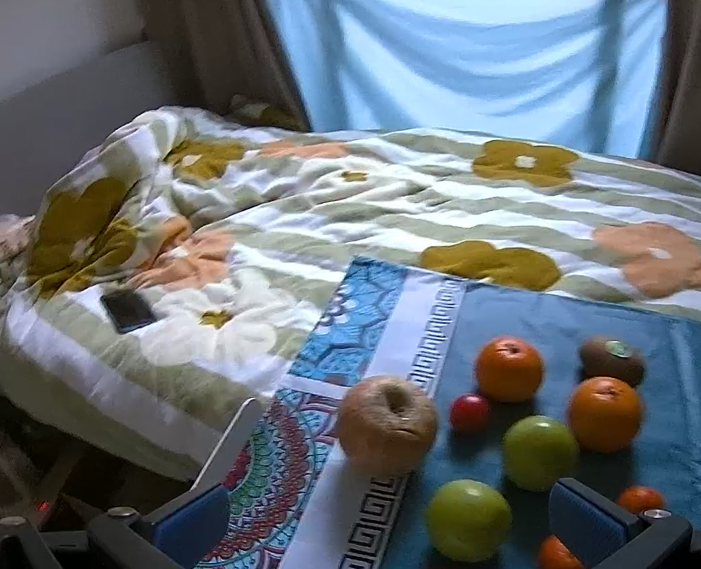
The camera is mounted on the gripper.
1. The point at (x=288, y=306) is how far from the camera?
33.6 inches.
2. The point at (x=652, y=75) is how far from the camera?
53.6 inches.
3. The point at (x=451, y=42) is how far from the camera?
60.3 inches.
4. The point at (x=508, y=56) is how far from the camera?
59.1 inches.
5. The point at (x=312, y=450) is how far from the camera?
14.6 inches.
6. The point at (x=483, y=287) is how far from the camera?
20.9 inches.
